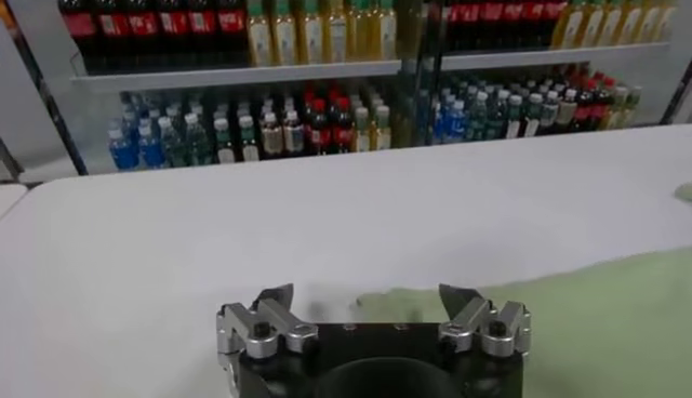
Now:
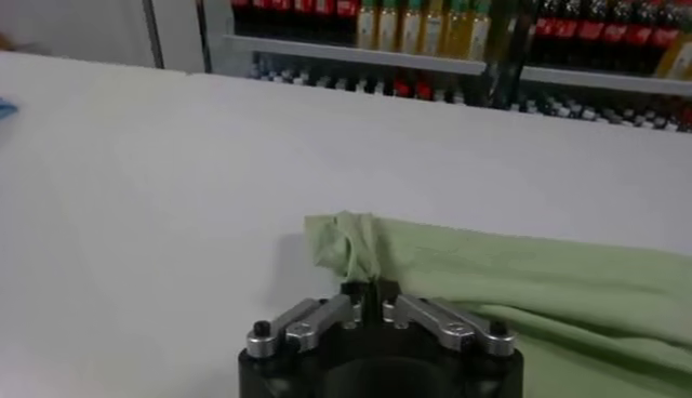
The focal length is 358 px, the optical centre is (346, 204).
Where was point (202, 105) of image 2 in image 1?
[91, 289]
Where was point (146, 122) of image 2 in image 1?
out of view
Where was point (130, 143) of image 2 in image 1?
out of view
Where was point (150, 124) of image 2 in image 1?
out of view
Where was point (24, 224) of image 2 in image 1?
out of view
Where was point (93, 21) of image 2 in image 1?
out of view
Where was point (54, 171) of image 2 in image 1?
out of view
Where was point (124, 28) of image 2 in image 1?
out of view
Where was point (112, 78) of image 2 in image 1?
out of view
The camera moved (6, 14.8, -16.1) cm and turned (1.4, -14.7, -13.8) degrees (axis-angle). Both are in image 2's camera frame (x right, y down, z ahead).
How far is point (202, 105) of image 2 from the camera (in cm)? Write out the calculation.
Match in image 1: (91, 289)
Lens distortion: small
With the camera's turn undone = (91, 289) rotated by (-1.4, 14.7, 13.8) degrees = (197, 241)
Disparity in y = 241 - 105 = 136 px
Pixels from centre = 241 - 204 = 37 px
Depth = (focal length * move down - pixels from centre * move ahead) / disparity = (358 * 14.8 - 37 * (-16.1)) / 136 = (5298.4 - (-595.7)) / 136 = 5894.1 / 136 = 43.3 cm
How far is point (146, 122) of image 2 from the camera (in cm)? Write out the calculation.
Match in image 1: out of view, so can't triangulate
Depth: about 39.0 cm
